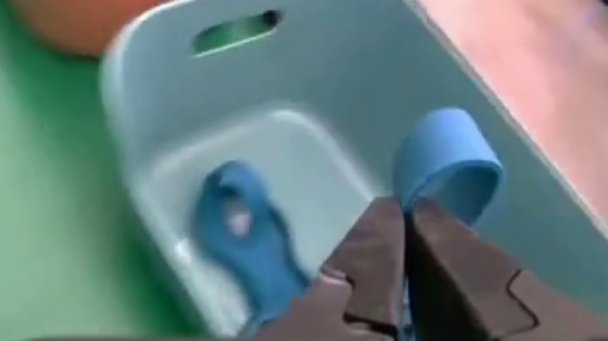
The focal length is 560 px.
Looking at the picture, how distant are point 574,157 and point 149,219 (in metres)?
1.898

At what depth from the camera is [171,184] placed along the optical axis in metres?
0.342

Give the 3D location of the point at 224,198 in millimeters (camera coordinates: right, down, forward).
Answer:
(-46, 16, 332)

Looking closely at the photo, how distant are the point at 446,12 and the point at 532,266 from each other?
5.942 ft

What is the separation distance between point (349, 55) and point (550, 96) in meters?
1.855

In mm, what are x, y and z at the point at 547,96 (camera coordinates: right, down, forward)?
(896, -273, 1971)

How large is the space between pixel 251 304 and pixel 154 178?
95 mm

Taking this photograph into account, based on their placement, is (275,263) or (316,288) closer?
(316,288)

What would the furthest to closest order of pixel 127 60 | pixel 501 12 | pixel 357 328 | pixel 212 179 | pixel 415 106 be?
pixel 501 12 > pixel 415 106 > pixel 212 179 > pixel 127 60 > pixel 357 328

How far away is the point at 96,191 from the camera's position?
33.0 cm

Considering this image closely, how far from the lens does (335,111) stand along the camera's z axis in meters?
0.395

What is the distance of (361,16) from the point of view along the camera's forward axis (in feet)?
1.113

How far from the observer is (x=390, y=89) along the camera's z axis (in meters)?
0.363

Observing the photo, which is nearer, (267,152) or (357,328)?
(357,328)

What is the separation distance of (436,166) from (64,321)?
250 millimetres

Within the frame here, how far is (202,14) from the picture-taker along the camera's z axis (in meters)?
0.271

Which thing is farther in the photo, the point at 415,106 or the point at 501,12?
the point at 501,12

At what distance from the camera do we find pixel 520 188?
0.323m

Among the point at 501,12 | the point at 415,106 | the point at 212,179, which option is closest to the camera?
the point at 212,179

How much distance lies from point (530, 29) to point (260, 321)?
7.057ft

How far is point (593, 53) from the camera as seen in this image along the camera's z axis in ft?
7.338

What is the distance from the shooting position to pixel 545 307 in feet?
0.210

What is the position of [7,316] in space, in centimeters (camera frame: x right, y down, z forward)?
(-14.4, 7.1, 28.5)
